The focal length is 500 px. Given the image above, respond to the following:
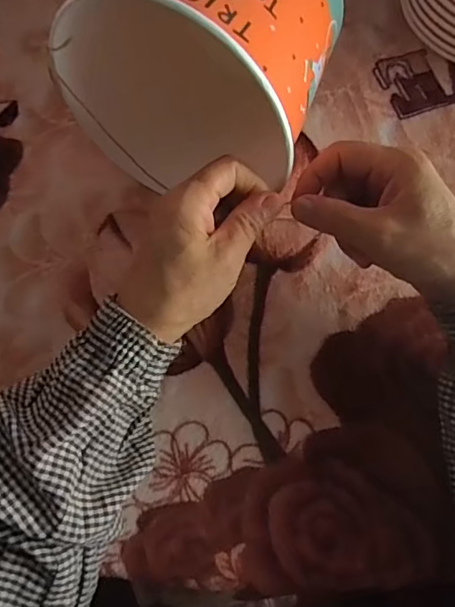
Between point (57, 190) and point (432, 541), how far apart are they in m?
0.356

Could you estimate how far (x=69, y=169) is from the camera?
0.391m

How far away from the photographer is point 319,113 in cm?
40.6

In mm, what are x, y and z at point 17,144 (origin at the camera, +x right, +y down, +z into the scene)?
(-169, -128, 395)

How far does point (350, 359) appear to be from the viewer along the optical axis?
34.5 centimetres

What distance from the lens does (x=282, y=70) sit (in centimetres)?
26.5

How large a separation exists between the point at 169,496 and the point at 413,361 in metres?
0.184

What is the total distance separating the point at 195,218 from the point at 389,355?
0.169 metres

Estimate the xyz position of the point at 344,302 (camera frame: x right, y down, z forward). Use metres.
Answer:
(0.084, -0.001, 0.360)

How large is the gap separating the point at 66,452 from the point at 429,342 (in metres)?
0.246

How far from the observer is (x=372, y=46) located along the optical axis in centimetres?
42.1

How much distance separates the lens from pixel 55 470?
0.248 m

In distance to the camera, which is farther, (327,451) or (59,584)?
(327,451)

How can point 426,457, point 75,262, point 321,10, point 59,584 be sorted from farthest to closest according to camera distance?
point 75,262 → point 426,457 → point 321,10 → point 59,584

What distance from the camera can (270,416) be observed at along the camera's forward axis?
0.336 metres

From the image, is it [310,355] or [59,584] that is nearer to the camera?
[59,584]

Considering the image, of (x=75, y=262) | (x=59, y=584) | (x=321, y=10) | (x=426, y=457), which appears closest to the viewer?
(x=59, y=584)

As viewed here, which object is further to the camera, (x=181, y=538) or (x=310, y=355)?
(x=310, y=355)

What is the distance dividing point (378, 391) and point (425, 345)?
0.047 meters

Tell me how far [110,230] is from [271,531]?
234mm

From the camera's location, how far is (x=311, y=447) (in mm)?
331

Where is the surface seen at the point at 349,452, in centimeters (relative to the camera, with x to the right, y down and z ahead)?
(7.8, 9.5, 33.0)

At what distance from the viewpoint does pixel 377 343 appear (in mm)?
347
